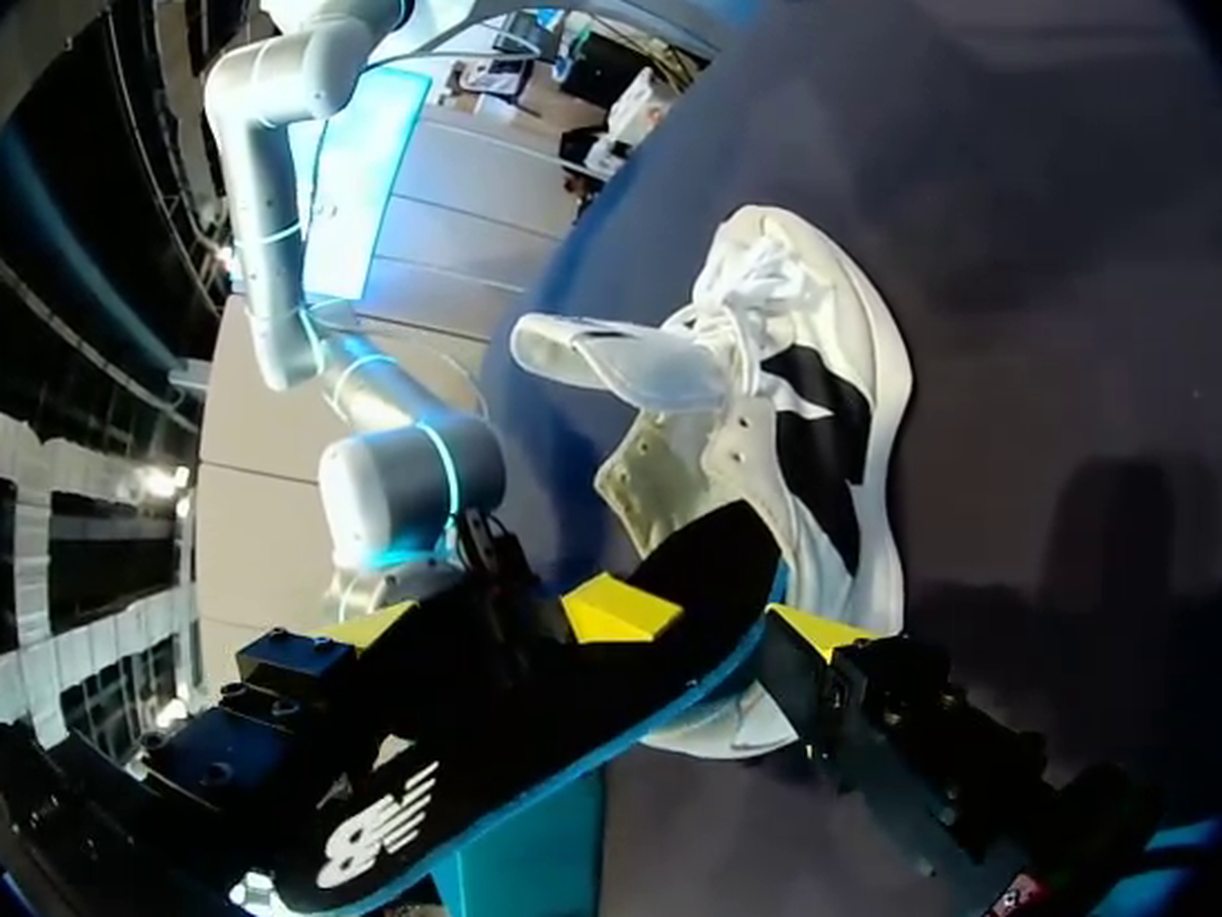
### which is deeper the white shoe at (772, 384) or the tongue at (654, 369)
The white shoe.

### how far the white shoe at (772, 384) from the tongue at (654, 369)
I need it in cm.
About 5.7 centimeters.

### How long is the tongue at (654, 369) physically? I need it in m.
About 0.083 meters.

